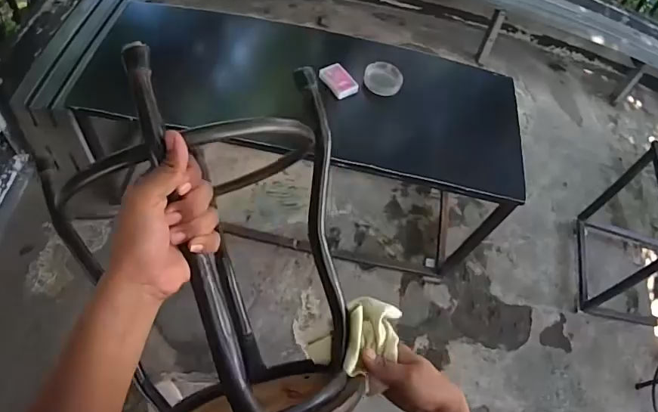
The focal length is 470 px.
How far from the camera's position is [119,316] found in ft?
1.124

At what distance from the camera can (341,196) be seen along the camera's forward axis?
6.004ft

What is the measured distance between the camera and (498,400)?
1494mm

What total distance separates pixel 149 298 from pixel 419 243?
1.461 meters

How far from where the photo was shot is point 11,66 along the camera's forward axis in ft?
4.518

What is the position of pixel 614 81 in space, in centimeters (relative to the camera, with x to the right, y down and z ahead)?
(185.9, -76.4, 251.1)

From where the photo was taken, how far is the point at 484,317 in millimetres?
1646

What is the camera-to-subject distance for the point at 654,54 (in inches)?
77.78

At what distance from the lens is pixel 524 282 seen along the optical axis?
5.688ft

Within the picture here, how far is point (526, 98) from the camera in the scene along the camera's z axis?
224.2cm

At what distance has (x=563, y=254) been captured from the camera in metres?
1.844

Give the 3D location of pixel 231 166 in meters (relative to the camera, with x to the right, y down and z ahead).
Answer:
(-0.365, -0.148, 1.720)

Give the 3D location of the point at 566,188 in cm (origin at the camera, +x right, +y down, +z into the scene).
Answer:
(113.6, -7.5, 201.4)
